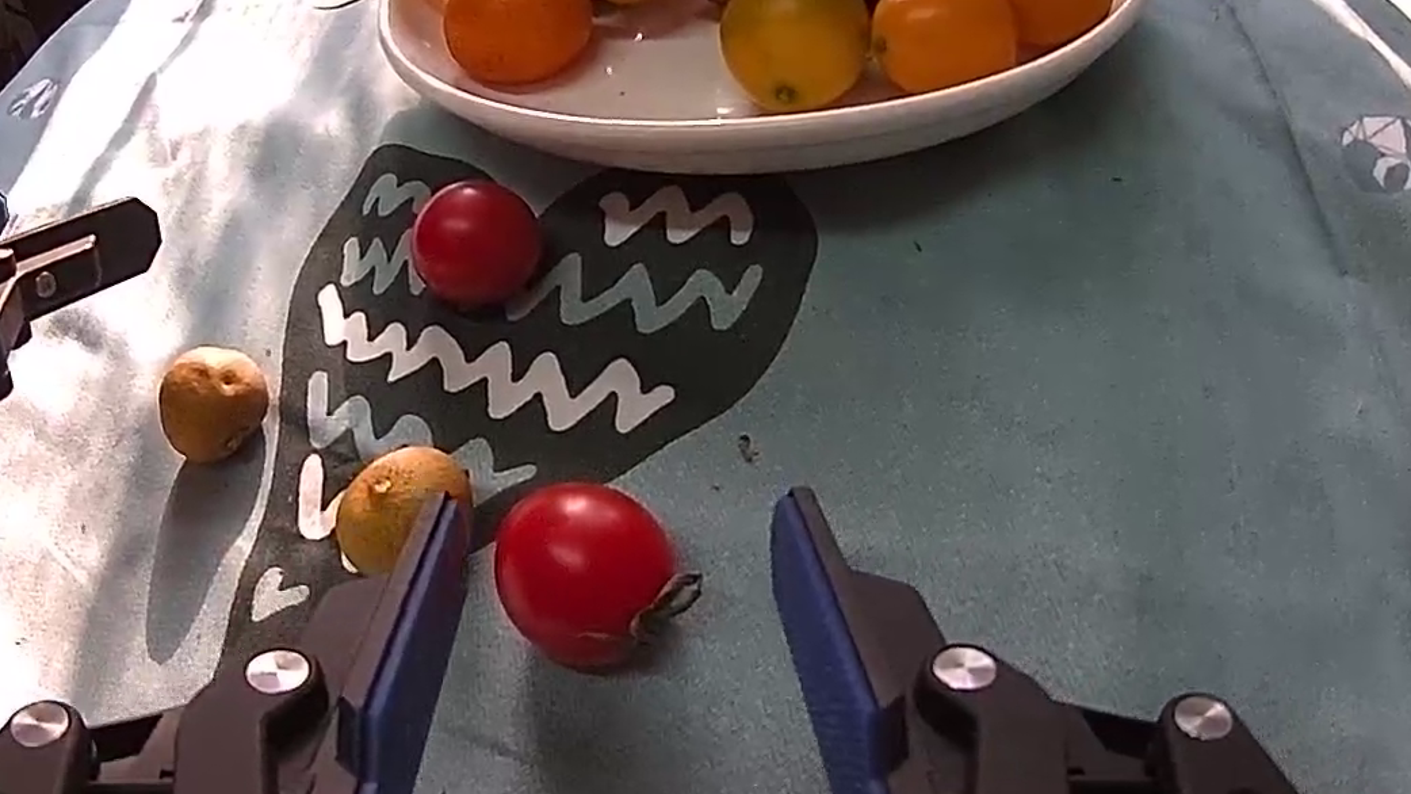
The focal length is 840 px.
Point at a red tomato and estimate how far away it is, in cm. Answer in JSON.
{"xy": [480, 240], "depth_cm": 19.1}
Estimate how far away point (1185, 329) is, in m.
0.149
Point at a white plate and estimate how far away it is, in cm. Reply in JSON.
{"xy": [683, 87], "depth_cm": 23.4}
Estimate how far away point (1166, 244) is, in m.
0.164
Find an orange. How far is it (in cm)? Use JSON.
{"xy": [945, 26], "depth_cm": 18.3}
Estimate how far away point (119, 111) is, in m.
0.340
